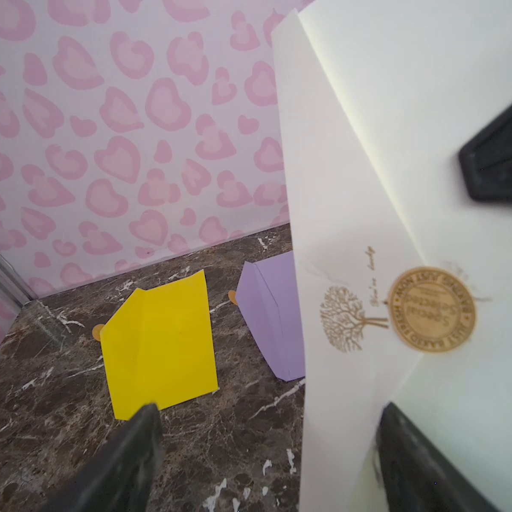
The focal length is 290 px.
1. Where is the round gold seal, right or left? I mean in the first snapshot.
Right.
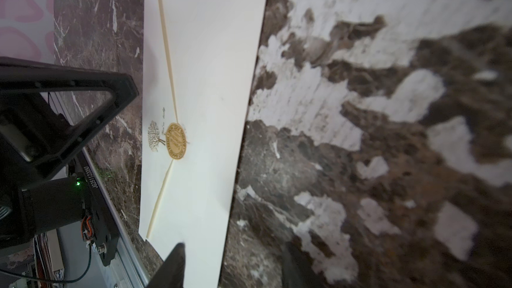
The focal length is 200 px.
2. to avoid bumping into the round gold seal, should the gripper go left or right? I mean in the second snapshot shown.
Right.
